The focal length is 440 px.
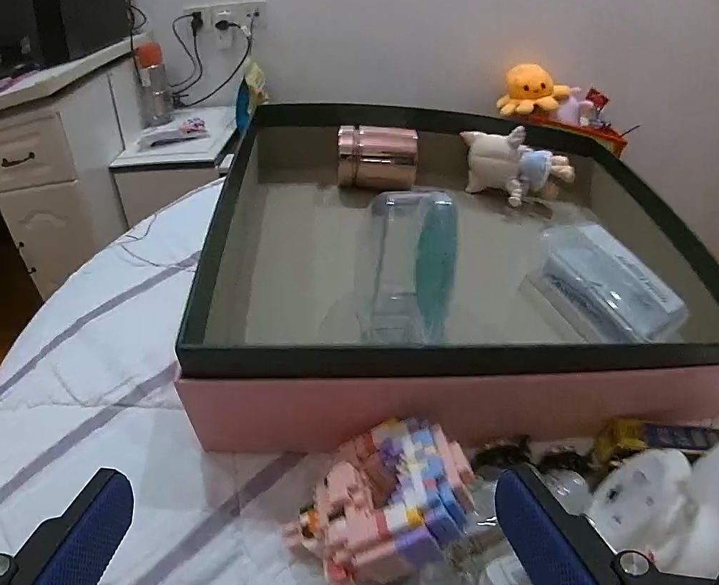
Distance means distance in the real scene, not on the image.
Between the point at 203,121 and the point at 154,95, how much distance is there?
0.224 metres

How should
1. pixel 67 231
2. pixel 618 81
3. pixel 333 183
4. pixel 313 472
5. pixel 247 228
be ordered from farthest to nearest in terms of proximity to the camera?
pixel 618 81 > pixel 67 231 > pixel 333 183 > pixel 247 228 > pixel 313 472

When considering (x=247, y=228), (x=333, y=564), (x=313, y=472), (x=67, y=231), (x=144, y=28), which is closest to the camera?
(x=333, y=564)

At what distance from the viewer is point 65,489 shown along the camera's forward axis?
13.1cm

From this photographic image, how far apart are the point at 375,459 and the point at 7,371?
0.193 m

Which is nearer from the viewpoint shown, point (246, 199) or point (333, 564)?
point (333, 564)

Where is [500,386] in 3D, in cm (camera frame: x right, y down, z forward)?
(4.8, 3.0, 14.1)

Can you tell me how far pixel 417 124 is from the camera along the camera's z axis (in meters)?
0.313

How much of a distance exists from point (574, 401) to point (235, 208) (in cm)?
18.2

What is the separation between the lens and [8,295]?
3.923ft

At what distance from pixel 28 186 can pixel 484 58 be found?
1306 millimetres

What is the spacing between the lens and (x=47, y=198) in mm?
865

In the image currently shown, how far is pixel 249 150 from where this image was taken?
26.6 cm

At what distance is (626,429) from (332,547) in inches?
5.41

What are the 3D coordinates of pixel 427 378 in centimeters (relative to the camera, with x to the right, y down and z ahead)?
(2.2, 2.7, 13.6)

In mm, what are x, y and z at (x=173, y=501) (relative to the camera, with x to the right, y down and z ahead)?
(-68, 76, 137)

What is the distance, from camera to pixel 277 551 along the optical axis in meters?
0.129

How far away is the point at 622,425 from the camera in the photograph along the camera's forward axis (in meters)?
0.163

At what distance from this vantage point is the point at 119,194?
1.055m

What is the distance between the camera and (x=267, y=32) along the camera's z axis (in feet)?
3.667

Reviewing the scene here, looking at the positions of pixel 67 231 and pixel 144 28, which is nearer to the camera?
pixel 67 231

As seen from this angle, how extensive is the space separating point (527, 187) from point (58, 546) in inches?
13.34

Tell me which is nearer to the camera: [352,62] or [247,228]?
[247,228]
